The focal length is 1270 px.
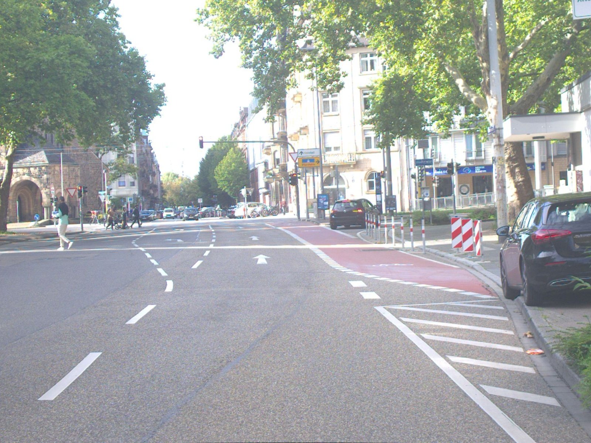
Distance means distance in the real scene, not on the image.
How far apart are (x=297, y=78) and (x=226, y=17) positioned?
12.4ft

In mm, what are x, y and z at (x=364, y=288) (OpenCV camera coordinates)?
(1182, 1135, 21578)

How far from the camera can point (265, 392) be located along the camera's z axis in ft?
32.4

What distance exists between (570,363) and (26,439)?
4.90 meters

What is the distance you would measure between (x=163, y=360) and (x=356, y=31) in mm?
29148

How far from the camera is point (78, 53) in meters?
60.4

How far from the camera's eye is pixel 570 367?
10.7 metres

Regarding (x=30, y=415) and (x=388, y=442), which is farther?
(x=30, y=415)

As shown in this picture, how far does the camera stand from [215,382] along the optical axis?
10.6m

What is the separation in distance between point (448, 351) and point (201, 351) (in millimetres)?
2464

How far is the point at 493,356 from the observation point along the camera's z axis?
1215 centimetres

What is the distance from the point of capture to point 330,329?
14751 millimetres

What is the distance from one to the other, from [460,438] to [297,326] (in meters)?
6.96

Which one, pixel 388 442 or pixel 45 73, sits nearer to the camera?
pixel 388 442

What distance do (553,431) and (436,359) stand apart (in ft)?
12.6

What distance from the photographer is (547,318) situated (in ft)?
47.6

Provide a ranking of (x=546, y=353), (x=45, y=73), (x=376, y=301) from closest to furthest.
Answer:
(x=546, y=353), (x=376, y=301), (x=45, y=73)

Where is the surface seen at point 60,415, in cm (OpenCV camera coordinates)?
(-169, 138, 908)

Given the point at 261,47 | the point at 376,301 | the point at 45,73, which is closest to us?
the point at 376,301

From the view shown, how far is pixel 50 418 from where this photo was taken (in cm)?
892

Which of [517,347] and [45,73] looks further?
[45,73]

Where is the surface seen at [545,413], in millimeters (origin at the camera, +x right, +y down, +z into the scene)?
(1766, 1348, 8956)

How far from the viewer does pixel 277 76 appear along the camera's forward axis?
155ft
